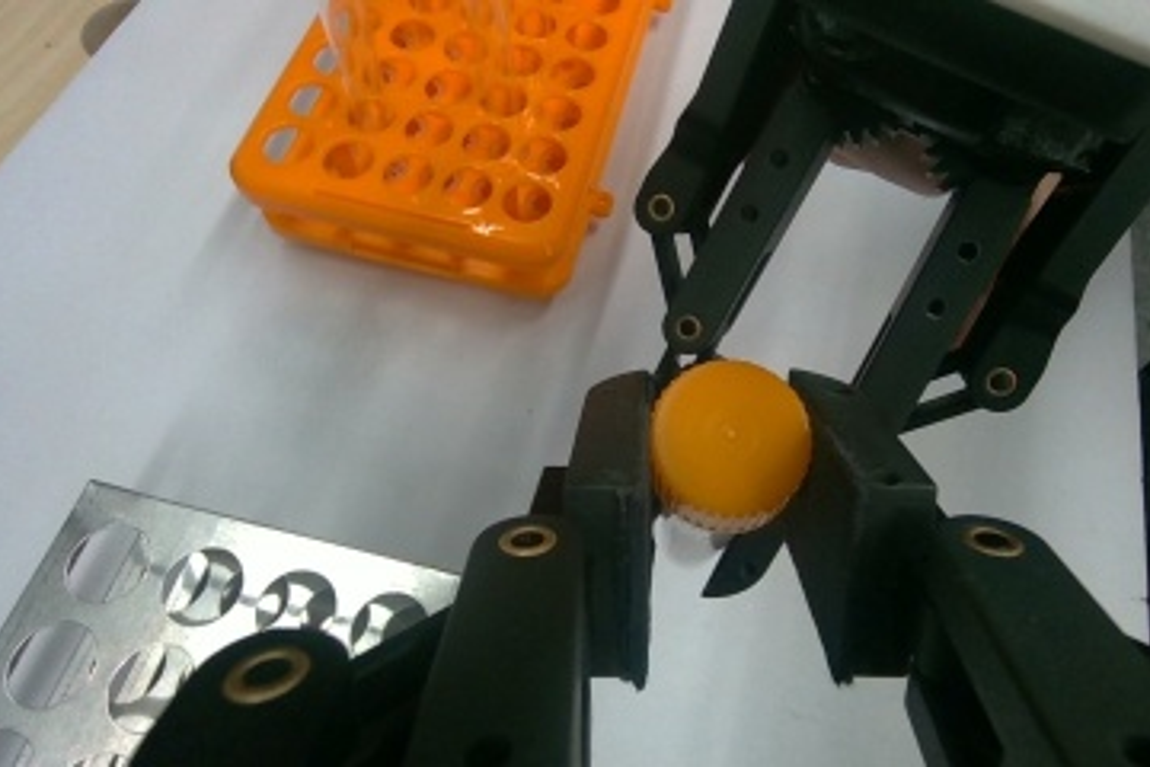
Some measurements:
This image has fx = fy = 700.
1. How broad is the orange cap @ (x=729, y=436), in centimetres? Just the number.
2.0
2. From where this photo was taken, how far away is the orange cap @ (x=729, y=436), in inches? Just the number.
3.2
